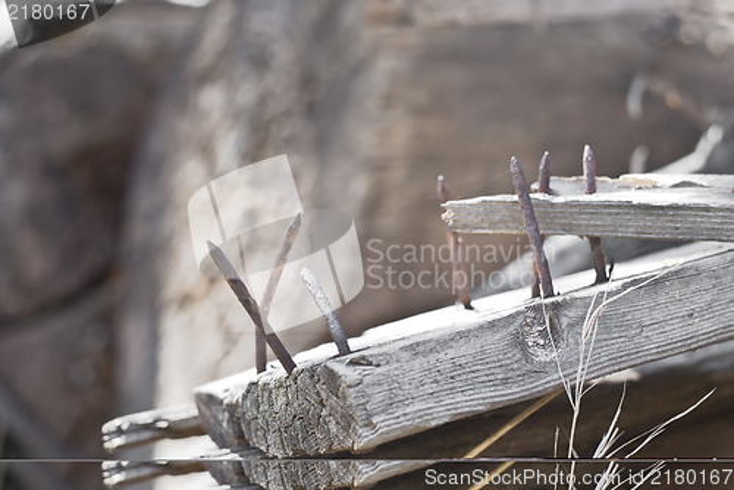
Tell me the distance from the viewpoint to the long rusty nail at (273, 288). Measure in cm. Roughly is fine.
around 46cm
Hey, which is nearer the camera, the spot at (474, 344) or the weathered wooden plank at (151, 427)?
the spot at (474, 344)
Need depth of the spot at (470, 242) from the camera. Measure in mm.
around 494mm
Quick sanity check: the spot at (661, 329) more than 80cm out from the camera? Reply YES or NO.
NO
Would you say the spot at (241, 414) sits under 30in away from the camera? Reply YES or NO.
YES
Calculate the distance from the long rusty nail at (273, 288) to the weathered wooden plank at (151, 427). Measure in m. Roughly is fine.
around 0.11m
